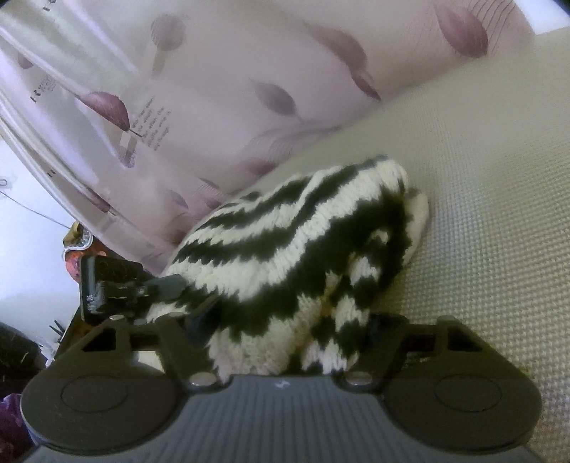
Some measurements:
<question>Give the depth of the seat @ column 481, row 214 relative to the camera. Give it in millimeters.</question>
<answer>105 mm, roughly.</answer>
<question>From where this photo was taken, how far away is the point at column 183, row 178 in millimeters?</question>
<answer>671 mm from the camera.</answer>
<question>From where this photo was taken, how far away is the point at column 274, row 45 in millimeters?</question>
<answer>The camera is 307 mm from the point at column 274, row 45.</answer>
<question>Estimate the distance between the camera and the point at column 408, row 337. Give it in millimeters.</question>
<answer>Its depth is about 69 mm.</answer>
